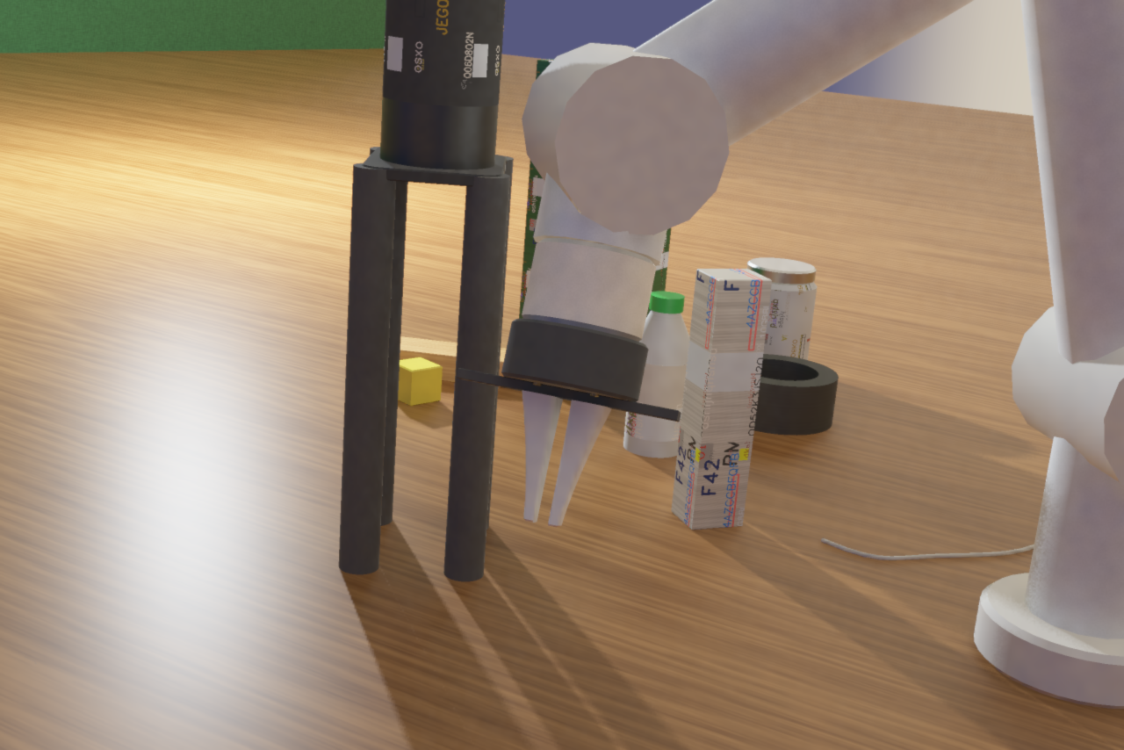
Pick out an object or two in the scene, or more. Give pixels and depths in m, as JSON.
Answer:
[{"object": "block", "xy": [419, 381], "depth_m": 1.330}]

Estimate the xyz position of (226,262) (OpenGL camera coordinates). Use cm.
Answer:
(-44.3, 14.9, -187.0)

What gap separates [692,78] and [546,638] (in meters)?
0.36

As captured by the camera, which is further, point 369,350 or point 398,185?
point 398,185

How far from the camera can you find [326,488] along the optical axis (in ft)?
3.65

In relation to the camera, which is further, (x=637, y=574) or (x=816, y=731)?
(x=637, y=574)

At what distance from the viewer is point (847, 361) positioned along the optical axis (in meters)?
1.62

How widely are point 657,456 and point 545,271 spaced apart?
1.543 feet

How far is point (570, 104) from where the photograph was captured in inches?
30.10

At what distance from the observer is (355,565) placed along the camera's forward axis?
3.153 feet

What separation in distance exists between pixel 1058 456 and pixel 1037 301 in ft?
4.01

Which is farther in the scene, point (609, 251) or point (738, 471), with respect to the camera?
point (738, 471)

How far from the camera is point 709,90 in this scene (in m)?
0.78

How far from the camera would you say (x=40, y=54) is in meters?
4.67

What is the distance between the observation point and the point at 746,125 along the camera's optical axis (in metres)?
0.80

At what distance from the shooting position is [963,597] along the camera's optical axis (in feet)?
3.29

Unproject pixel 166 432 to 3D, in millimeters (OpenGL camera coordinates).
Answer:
(-338, -49, -1209)

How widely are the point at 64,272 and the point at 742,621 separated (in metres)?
1.12
